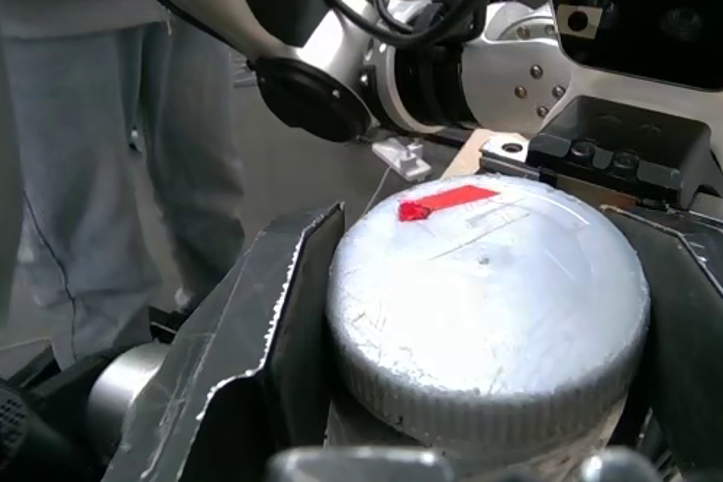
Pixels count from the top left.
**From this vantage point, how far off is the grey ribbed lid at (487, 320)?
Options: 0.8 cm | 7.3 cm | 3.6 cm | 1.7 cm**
7.3 cm

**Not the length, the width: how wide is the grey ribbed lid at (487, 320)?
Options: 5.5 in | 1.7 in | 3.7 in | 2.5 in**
1.7 in

